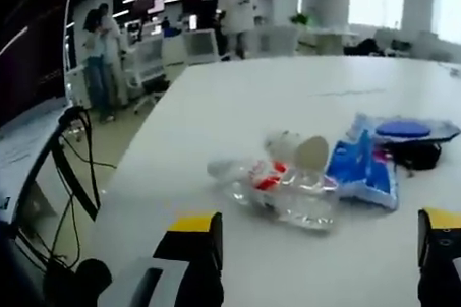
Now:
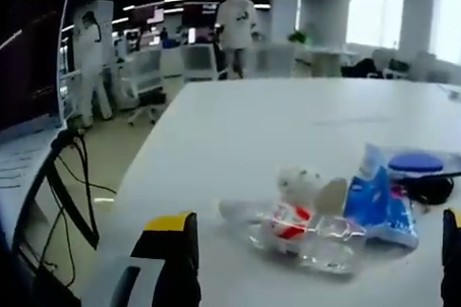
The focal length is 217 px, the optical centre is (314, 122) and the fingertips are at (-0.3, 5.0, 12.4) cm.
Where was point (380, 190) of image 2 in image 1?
[362, 152]
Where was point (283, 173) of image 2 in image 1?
[269, 135]
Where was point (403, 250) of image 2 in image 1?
[383, 210]
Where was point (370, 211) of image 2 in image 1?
[353, 173]
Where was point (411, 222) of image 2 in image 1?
[393, 184]
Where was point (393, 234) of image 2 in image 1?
[371, 194]
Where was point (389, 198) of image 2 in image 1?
[370, 160]
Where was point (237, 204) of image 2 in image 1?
[223, 162]
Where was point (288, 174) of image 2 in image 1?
[272, 135]
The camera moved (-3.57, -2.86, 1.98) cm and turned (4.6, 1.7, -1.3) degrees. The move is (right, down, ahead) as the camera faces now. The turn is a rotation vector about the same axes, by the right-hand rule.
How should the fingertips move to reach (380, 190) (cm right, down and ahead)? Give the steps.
Match in image 1: (362, 152)
Lens distortion: too large to triangulate
Depth ≈ 31.3 cm
Right of the camera ≈ 10.2 cm
Down from the camera ≈ 10.5 cm
Offset = (right, down, depth) − fingertips = (10.2, 10.5, 31.3) − (-0.3, 5.0, 12.4) = (10.5, 5.5, 18.9) cm
Would the fingertips close on that exact spot? no
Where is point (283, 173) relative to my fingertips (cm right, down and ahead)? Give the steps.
Match in image 1: (269, 135)
Lens distortion: small
Corrected for the turn = (269, 135) rotated by (-4.6, -1.7, 1.3) degrees = (261, 152)
Parallax in x = 261 − 283 = -22 px
Pixels from centre = 261 − 314 = -53 px
Depth = (focal length × move right − pixels from centre × move ahead) ÷ parallax = (217 × (-3.57) − (-53) × 1.98) ÷ (-22) = (-774.69 − (-104.94)) ÷ (-22) = -669.75 ÷ (-22) = 30.4 cm
Right of the camera = (x − centre x) × depth ÷ focal length = (283 − 314) × 30.4 ÷ 217 = -4.3 cm
Down from the camera = (y − centre y) × depth ÷ focal length = (173 − 122) × 30.4 ÷ 217 = 7.1 cm
Offset = (right, down, depth) − fingertips = (-4.3, 7.1, 30.4) − (-0.3, 5.0, 12.4) = (-4.0, 2.1, 18.0) cm
Would the fingertips close on that exact spot? no
